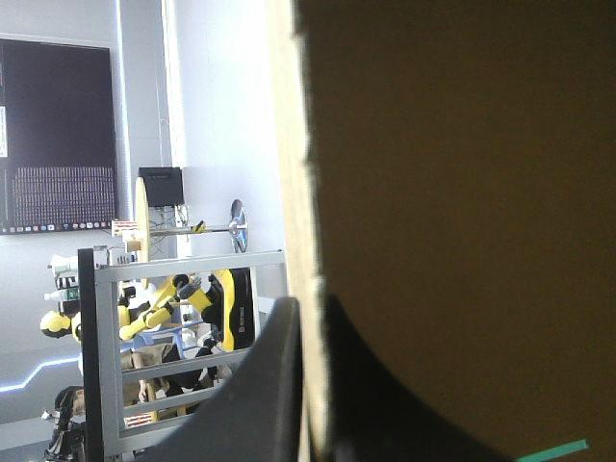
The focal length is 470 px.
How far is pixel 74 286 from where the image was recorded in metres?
2.53

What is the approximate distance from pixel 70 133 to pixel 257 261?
10.290ft

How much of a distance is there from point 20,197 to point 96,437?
360.0 cm

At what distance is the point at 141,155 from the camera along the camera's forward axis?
15.864 ft

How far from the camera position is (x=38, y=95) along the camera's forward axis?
4504mm

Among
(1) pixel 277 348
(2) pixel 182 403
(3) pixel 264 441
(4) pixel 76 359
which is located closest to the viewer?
(3) pixel 264 441

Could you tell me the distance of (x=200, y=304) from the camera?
3.54m

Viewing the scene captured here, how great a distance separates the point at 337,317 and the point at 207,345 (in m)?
3.70

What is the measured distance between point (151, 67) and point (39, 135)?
4.105 ft

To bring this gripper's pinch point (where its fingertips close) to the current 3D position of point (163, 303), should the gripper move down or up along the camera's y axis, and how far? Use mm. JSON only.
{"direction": "down", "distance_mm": 671}

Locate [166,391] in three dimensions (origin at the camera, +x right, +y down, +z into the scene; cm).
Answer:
(-101.9, 136.9, 356.6)

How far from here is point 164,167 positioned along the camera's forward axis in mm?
4852

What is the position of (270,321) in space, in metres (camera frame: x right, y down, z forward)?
(-0.007, 0.024, 0.102)

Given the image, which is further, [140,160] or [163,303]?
[140,160]

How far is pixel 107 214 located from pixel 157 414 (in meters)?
2.55

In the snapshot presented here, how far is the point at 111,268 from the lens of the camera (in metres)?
1.63

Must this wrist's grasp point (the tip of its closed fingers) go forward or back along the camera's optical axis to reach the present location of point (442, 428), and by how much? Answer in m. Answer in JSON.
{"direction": "back", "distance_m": 0.055}

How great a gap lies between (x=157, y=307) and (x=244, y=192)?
3.432ft

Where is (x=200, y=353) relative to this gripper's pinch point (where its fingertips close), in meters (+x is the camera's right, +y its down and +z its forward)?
(-0.779, 1.071, 3.475)

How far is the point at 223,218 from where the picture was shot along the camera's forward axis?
3.88 m

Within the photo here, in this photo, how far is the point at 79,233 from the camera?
14.925ft

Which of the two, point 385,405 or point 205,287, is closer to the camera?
point 385,405

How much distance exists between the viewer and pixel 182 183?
4.93m

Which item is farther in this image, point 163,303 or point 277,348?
point 163,303

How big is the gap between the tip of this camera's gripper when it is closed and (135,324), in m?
3.54

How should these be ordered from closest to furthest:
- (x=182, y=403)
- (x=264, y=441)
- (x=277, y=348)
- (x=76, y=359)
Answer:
(x=264, y=441), (x=277, y=348), (x=182, y=403), (x=76, y=359)

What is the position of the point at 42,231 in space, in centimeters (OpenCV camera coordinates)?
(-241.5, 22.4, 444.4)
